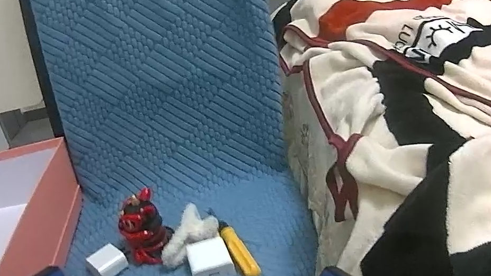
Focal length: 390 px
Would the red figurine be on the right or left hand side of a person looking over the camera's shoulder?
Left
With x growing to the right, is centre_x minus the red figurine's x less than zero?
No
